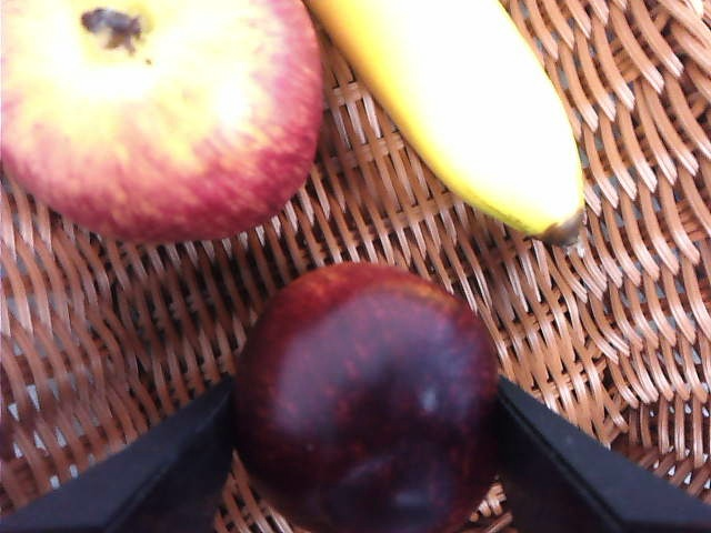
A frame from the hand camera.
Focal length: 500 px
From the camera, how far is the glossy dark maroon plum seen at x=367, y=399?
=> Maybe 3.6 in.
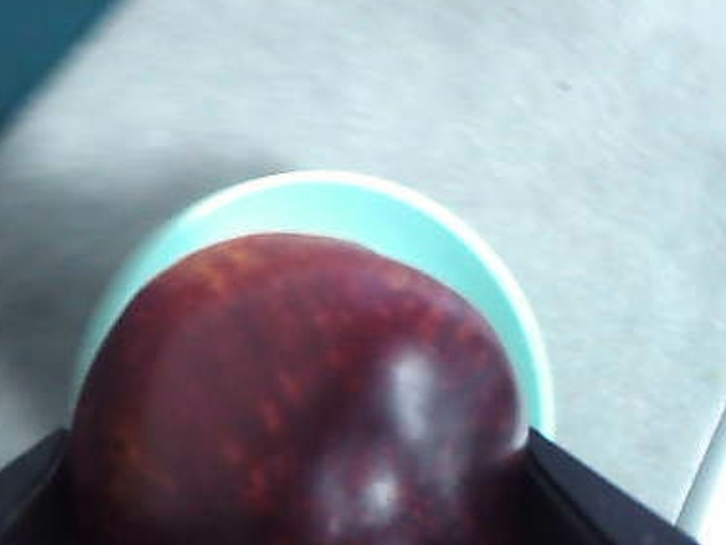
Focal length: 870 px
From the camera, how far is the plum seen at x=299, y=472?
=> Maybe 3.5 in.
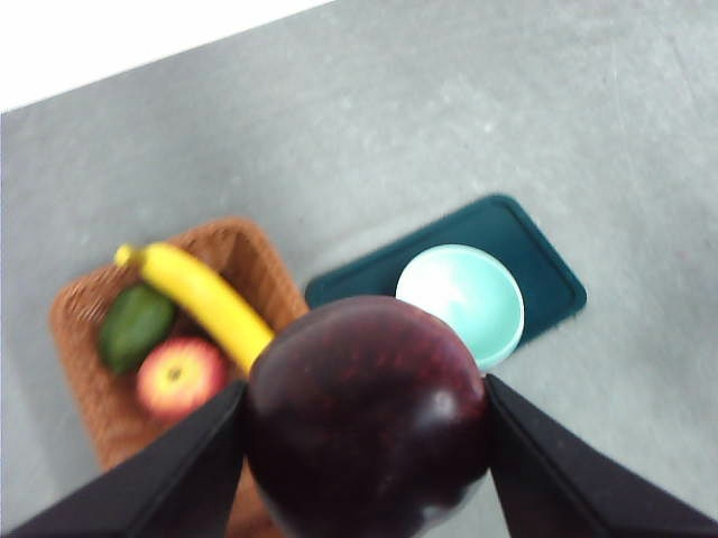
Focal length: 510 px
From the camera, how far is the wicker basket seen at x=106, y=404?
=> Maybe 16.5 in.
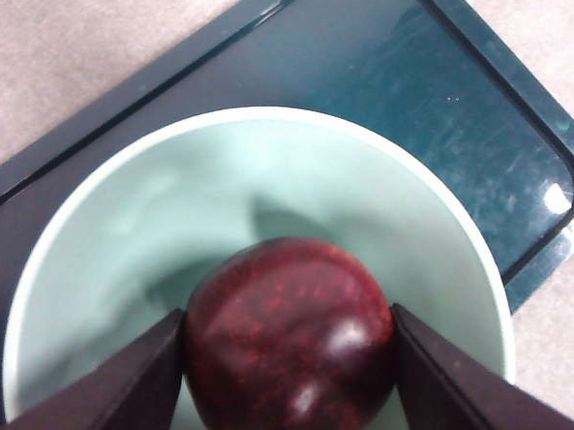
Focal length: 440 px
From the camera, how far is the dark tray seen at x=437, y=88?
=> Maybe 7.3 in.
